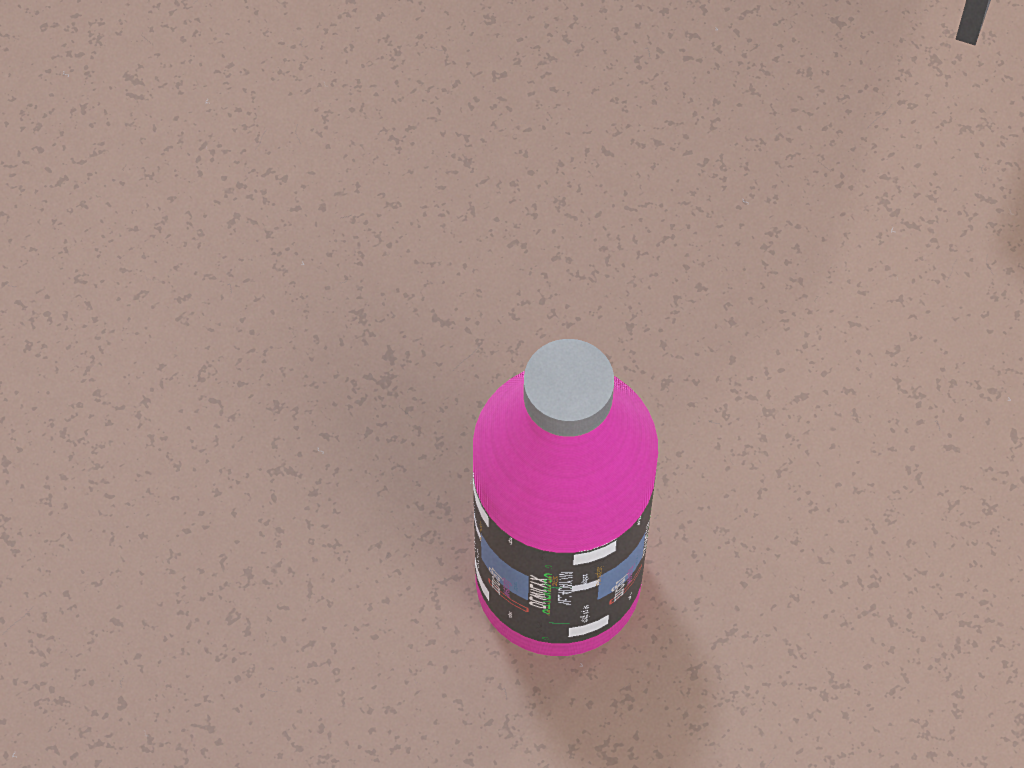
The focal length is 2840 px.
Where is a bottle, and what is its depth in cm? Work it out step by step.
Location: (562, 501)
Opposite edges: (474, 497), (652, 497)
Size in the image = 652 - 474 = 178 px
Real size ≈ 6.3 cm
Depth = focal length * real size / size in the image = 2840 * 6.3 / 178 = 100.5 cm
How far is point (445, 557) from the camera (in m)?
1.113
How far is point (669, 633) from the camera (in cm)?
110.1
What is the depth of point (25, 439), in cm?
113.4
